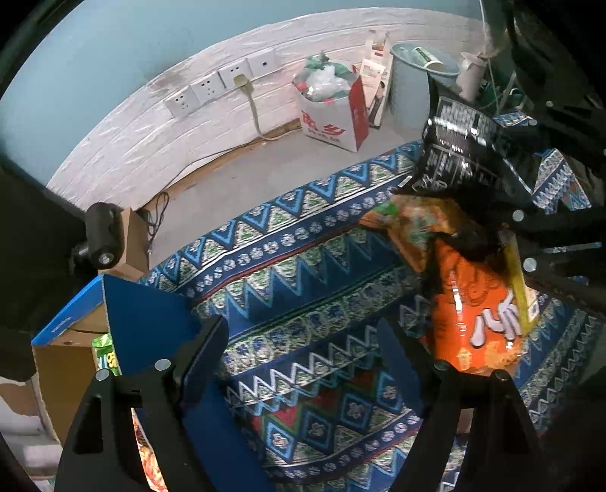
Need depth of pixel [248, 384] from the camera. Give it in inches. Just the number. 6.9
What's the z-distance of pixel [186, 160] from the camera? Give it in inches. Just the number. 26.8
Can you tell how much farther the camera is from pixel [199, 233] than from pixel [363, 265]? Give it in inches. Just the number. 19.2
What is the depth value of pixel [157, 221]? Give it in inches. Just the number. 29.0
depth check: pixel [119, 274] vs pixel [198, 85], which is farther pixel [119, 274]
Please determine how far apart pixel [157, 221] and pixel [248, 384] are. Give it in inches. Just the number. 30.7
